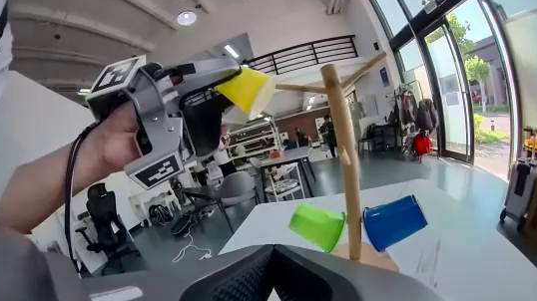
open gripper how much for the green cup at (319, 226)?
Just about 5.4 cm.
